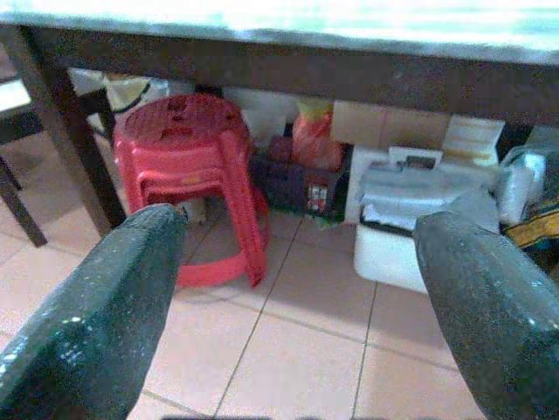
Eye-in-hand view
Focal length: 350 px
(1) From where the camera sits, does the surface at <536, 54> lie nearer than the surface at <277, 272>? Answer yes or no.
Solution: Yes.
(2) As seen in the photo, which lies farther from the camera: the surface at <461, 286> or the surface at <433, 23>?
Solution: The surface at <433, 23>.
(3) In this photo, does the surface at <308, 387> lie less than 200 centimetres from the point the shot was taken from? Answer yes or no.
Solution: Yes.
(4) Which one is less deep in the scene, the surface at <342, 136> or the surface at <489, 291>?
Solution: The surface at <489, 291>.
